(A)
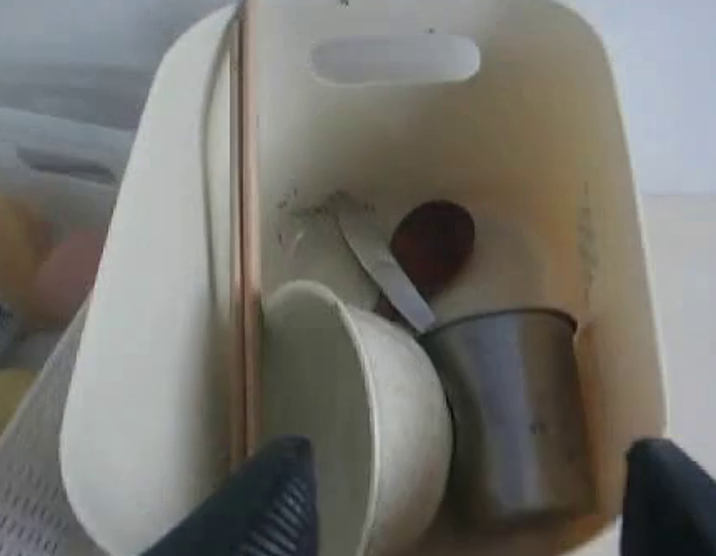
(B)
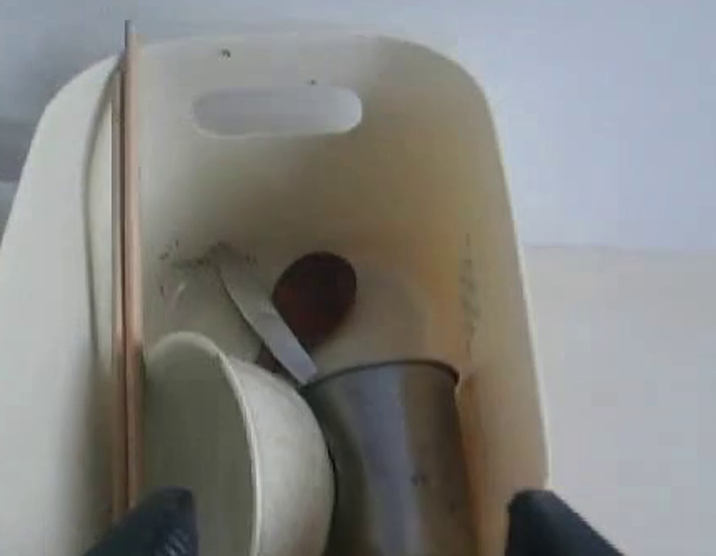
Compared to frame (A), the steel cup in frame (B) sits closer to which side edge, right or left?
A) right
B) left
B
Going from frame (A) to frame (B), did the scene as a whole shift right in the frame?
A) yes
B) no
B
